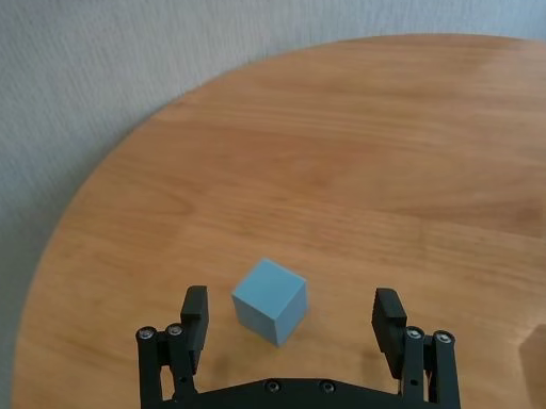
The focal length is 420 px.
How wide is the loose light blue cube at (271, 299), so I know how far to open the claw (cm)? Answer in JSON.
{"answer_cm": 4.2}
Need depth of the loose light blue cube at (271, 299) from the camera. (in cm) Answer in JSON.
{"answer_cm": 22.3}
